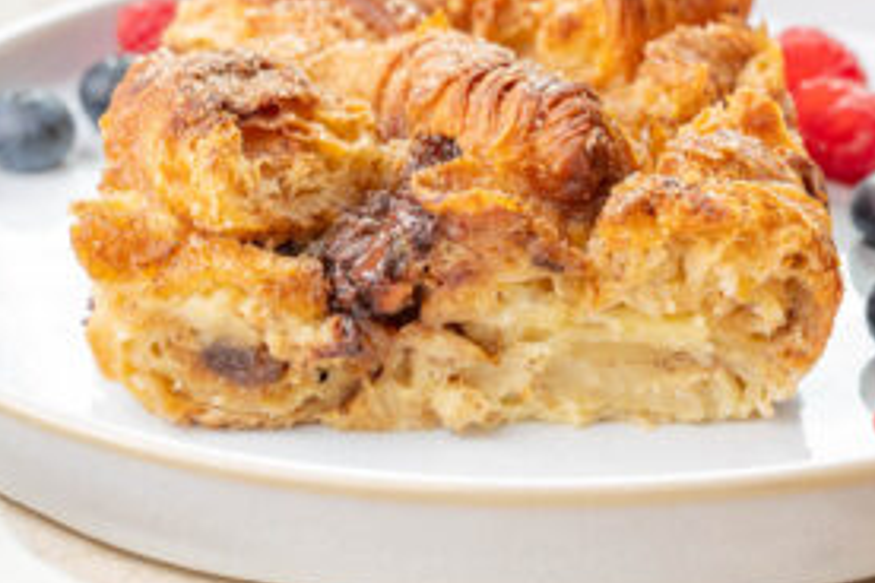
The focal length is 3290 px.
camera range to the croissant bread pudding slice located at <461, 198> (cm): 44
